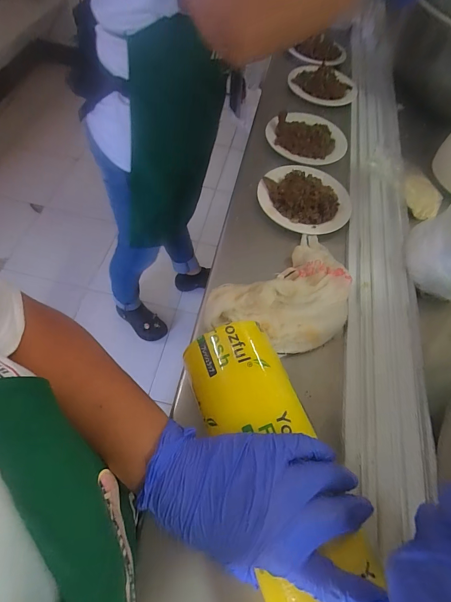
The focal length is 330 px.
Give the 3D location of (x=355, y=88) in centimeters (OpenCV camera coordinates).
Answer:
(30.2, -49.2, 77.1)

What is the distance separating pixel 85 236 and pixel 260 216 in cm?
152.7

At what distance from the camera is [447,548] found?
0.572 ft

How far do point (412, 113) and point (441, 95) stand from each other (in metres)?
0.059

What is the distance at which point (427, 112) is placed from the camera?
0.743 m

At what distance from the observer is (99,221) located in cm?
176.0

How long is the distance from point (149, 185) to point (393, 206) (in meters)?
0.539

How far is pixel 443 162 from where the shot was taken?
61.4 cm

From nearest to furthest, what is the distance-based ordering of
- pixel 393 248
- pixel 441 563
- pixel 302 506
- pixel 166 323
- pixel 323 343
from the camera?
1. pixel 441 563
2. pixel 302 506
3. pixel 323 343
4. pixel 393 248
5. pixel 166 323

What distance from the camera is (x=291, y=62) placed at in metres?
0.803

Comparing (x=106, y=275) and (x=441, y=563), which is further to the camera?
(x=106, y=275)

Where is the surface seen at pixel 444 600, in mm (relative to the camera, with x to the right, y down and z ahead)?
(104, 142, 159)

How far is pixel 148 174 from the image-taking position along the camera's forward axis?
30.52 inches

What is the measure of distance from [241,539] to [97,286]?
55.64 inches

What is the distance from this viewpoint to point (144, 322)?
51.36 inches

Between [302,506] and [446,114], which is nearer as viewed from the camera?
[302,506]

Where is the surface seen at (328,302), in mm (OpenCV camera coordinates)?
(130, 2, 418)

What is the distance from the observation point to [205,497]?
0.760 feet

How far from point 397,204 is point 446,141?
0.208 metres

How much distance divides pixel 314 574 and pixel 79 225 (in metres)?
1.871

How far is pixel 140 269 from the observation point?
1.108 m

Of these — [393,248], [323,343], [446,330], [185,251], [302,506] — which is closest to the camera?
[302,506]

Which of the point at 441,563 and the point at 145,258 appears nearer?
the point at 441,563
